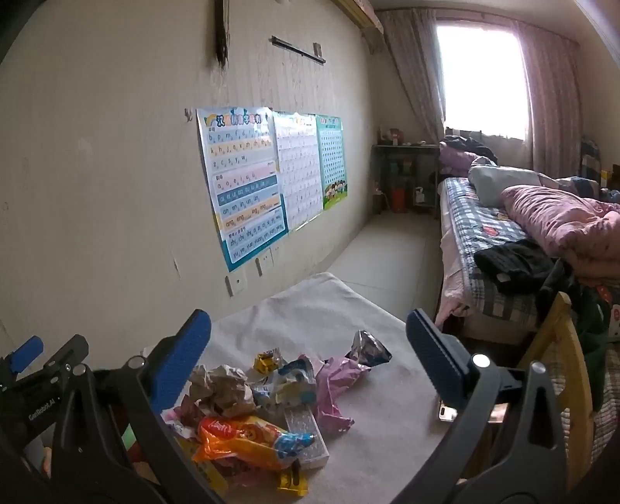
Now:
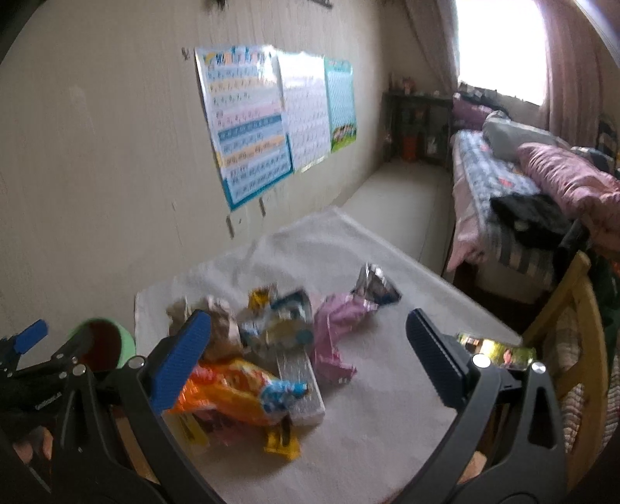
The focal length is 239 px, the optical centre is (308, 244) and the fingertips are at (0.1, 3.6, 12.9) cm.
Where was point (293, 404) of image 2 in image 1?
[301, 451]
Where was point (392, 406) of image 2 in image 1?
[386, 449]
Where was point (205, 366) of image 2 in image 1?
[224, 423]
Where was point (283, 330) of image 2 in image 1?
[290, 392]
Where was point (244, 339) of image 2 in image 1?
[256, 399]
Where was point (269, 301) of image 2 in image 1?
[273, 365]
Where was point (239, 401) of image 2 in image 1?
[256, 450]
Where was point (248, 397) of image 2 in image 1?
[264, 447]
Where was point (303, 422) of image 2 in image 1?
[310, 465]
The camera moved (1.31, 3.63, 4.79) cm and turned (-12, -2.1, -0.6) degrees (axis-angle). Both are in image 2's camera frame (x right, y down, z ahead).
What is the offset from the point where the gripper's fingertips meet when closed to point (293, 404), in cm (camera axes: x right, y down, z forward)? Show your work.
In image 1: (301, 451)
Lens distortion: too large to triangulate
Estimated depth ≈ 20.6 cm
Right of the camera ≈ -1.6 cm
Down from the camera ≈ 16.6 cm
Offset = (right, down, depth) − fingertips = (-1.6, 16.6, 20.6) − (0.1, 3.6, 12.9) = (-1.7, 13.0, 7.7) cm
Between the fingers? no
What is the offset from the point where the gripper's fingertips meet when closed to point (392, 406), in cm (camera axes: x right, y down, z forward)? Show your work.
In image 1: (386, 449)
Lens distortion: too large to triangulate
Estimated depth ≈ 22.9 cm
Right of the camera ≈ 10.2 cm
Down from the camera ≈ 19.9 cm
Offset = (right, down, depth) − fingertips = (10.2, 19.9, 22.9) − (0.1, 3.6, 12.9) = (10.1, 16.3, 10.0) cm
Between the fingers? no
